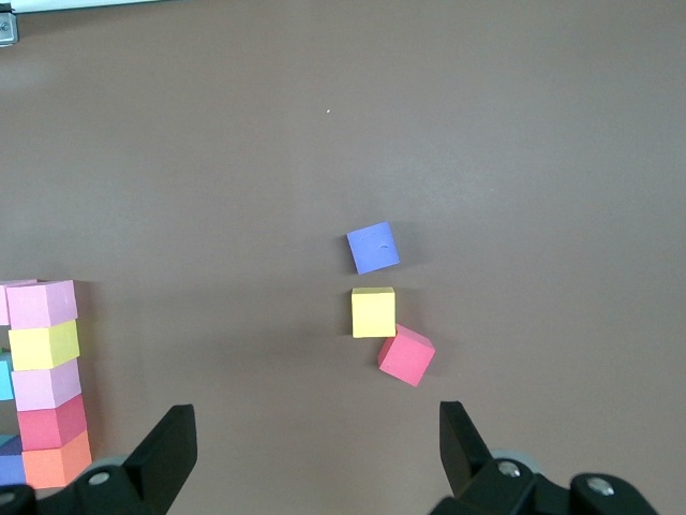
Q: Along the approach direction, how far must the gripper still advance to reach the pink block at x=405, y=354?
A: About 16.1 in along the axis.
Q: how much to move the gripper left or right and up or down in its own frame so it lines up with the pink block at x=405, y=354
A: Go 3.9 in to the right and 4.9 in down.
